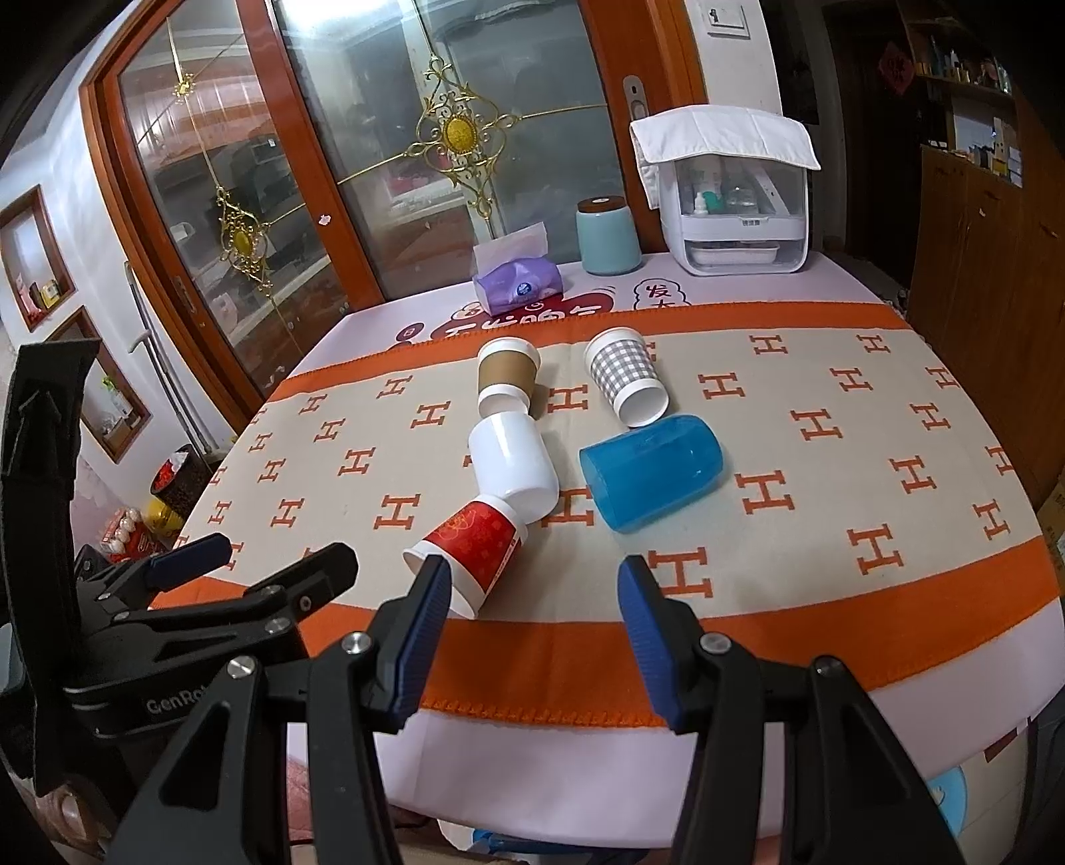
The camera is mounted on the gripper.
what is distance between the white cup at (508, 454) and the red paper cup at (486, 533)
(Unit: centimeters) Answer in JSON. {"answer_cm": 7.5}
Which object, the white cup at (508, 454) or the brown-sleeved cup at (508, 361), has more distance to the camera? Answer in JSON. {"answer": "brown-sleeved cup"}
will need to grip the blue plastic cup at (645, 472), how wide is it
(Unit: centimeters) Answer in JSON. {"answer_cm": 6.9}
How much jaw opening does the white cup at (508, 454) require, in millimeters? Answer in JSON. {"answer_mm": 63}
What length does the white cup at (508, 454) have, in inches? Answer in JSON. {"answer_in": 4.0}
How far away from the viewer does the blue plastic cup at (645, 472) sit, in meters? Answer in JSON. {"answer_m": 0.288}
